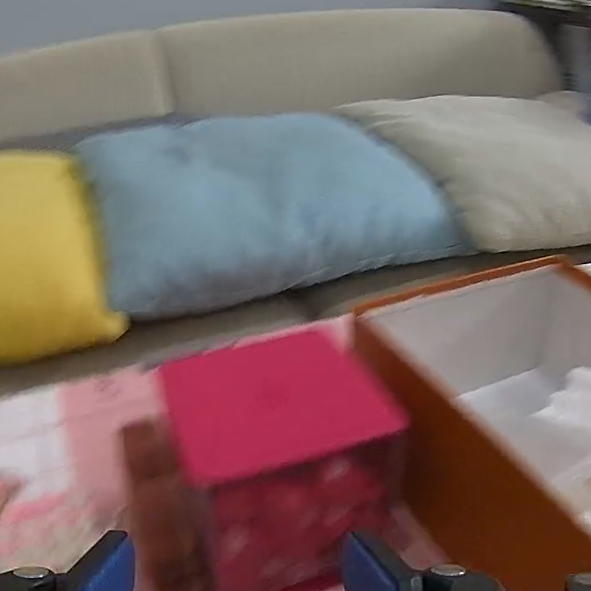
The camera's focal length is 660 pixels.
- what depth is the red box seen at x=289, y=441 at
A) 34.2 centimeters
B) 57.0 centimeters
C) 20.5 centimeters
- A) 34.2 centimeters
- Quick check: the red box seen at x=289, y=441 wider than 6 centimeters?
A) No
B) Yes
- B) Yes
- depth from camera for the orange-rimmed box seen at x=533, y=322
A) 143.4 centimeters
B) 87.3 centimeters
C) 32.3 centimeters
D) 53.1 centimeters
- D) 53.1 centimeters
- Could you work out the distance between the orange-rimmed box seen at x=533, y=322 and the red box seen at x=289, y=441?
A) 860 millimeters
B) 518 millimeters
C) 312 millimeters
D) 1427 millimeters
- C) 312 millimeters
